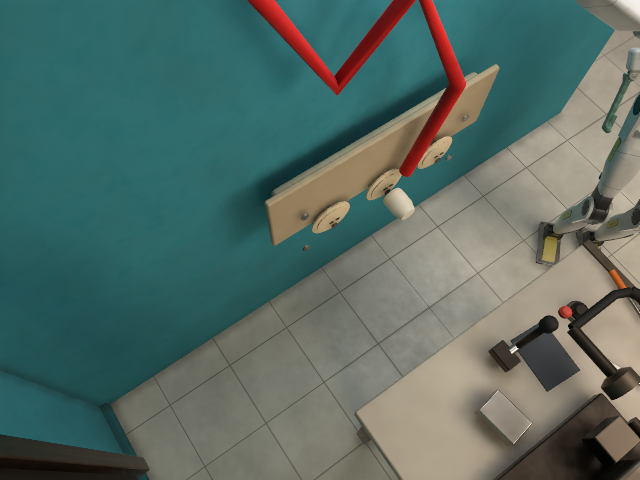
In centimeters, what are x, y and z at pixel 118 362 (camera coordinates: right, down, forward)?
(-75.5, 45.9, 206.7)

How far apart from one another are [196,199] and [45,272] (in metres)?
0.413

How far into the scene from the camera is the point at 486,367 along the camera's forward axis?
1.682m

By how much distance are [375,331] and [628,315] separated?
42.18 inches

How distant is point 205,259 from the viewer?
182.0 cm

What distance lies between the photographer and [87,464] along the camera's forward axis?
1049 mm

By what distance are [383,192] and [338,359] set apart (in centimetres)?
92.0

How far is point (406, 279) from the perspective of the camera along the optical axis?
8.606ft

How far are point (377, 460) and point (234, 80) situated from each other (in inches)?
67.94

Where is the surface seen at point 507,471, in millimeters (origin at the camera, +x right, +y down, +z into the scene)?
(517, 638, 1520)

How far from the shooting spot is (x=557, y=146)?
293.6 centimetres

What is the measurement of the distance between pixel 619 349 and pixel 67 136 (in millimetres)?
1644

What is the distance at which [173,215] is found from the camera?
4.887 feet

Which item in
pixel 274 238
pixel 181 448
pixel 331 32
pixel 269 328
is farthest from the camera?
pixel 269 328

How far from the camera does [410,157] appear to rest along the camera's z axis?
5.596 ft

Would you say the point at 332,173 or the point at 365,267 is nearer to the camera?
the point at 332,173

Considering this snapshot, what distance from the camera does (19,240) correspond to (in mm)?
1197

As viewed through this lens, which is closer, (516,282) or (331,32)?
(331,32)

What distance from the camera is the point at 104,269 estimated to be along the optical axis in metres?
1.496

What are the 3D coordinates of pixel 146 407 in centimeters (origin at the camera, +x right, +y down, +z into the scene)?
(-74.7, 72.1, 237.5)

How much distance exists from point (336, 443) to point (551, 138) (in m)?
1.933

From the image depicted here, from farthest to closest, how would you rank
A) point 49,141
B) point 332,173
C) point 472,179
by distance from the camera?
point 472,179 > point 332,173 > point 49,141

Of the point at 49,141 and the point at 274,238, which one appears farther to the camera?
the point at 274,238
